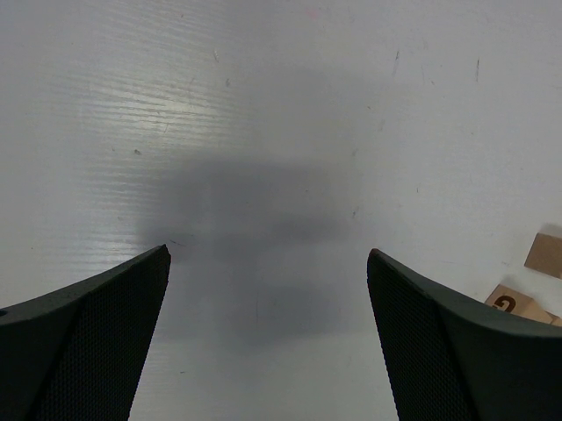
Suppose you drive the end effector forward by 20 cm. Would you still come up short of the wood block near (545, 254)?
No.
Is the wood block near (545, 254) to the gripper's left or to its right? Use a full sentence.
Aligning the TCP with the wood block near (545, 254) requires a shift to the right.
